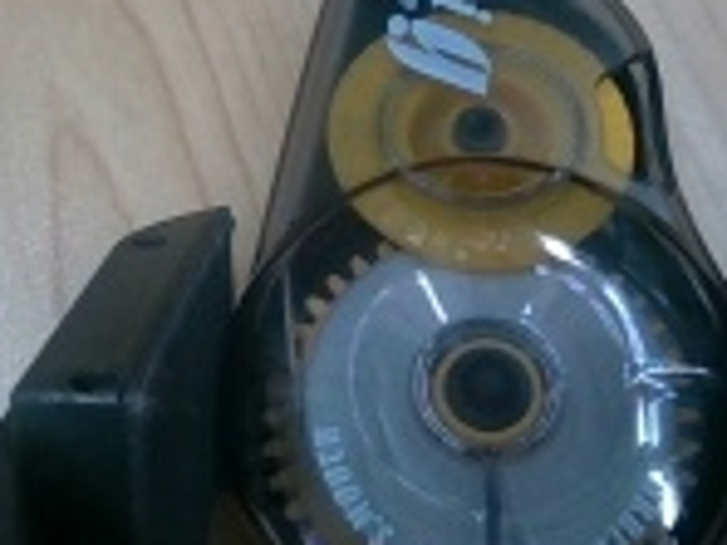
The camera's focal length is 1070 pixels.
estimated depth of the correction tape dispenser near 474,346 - 8.3 cm
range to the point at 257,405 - 8.4 cm
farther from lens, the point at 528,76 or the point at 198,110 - The point at 198,110
